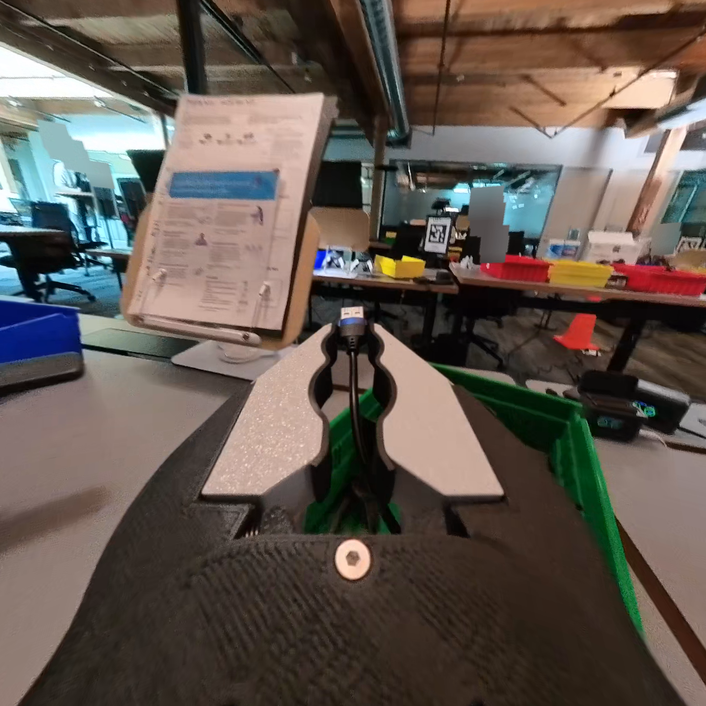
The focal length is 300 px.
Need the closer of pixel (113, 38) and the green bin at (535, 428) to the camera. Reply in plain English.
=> Of pixel (113, 38) and the green bin at (535, 428), the shallower in depth is the green bin at (535, 428).
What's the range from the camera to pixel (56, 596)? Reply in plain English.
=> Relative to the camera, pixel (56, 596) sits at a depth of 22.4 cm.
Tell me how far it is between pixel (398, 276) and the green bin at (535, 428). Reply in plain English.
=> The vector from pixel (398, 276) to the green bin at (535, 428) has a length of 151.9 cm.
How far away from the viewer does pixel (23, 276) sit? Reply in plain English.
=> From the lens, pixel (23, 276) is about 265.8 cm away.
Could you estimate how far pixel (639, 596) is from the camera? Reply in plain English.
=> The distance from the camera to pixel (639, 596) is 25.3 cm.
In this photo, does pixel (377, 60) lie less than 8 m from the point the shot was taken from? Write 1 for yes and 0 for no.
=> 1
